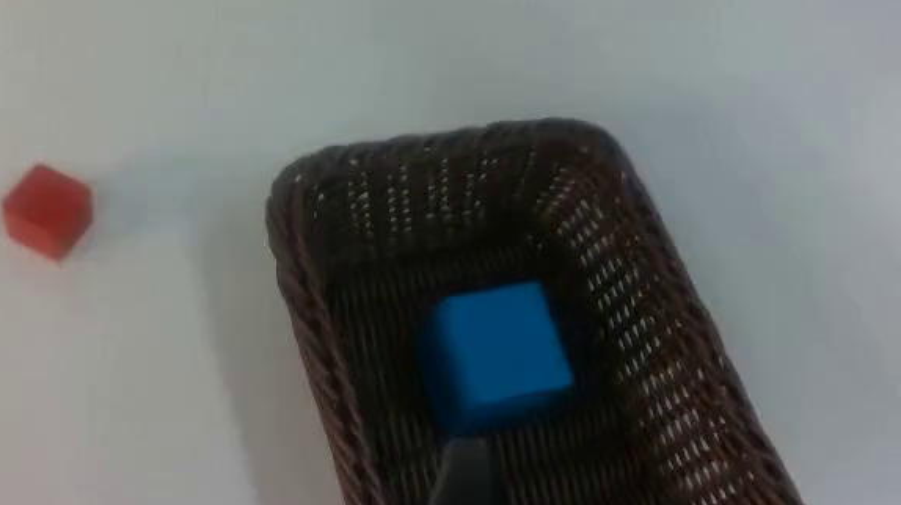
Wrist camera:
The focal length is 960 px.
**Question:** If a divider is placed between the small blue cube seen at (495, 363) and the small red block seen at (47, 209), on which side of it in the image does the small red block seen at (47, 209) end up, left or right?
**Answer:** left

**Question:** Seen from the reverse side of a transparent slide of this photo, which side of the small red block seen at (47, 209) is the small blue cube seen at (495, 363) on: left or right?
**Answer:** left

